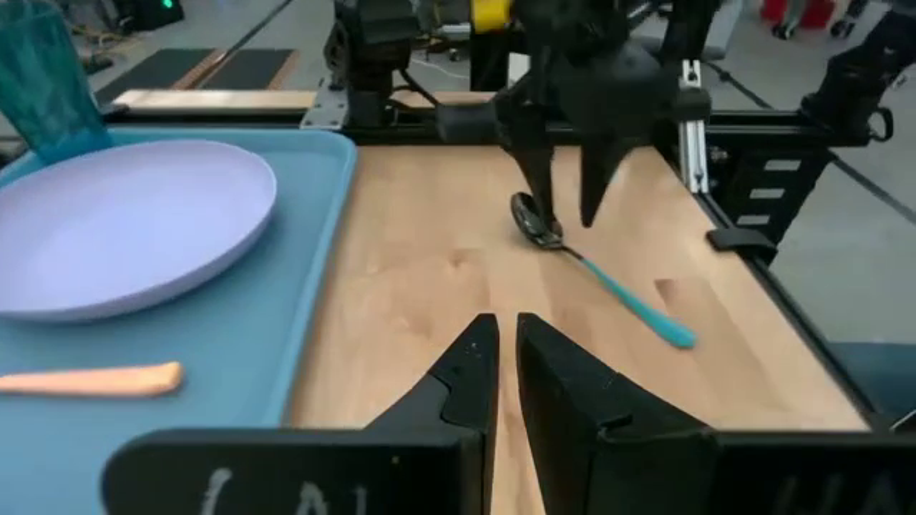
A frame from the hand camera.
From the camera's viewpoint, would 'go right of the light blue handle at (669,329)' be a good hint for finding the orange handle at (125,381)?
no
Suppose someone exchanges the positions of the light blue handle at (669,329) and the orange handle at (125,381); where would the light blue handle at (669,329) sit relative to the orange handle at (125,381) in the photo, right or left?
left
